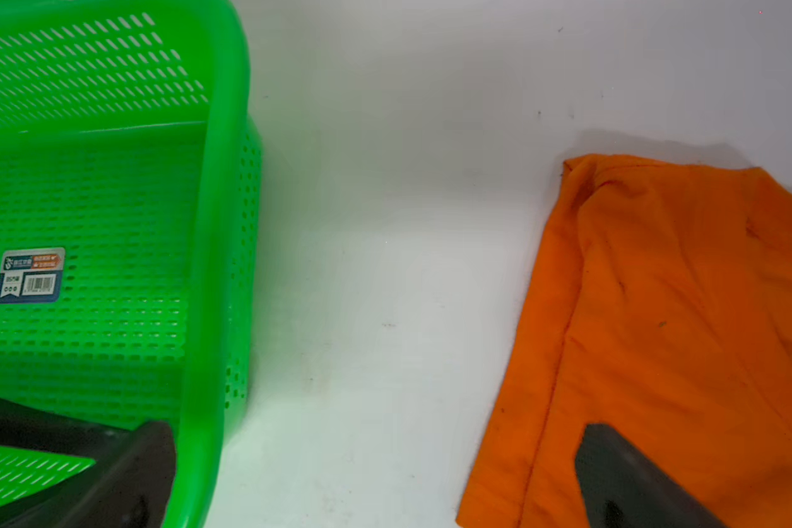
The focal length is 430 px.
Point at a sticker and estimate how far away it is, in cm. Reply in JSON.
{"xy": [31, 270], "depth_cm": 28.6}
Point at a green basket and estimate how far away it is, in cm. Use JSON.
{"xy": [56, 102], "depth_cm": 28.0}
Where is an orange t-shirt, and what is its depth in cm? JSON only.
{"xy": [704, 333], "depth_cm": 19.7}
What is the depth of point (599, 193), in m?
0.214
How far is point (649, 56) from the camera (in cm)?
24.7
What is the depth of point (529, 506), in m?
0.199
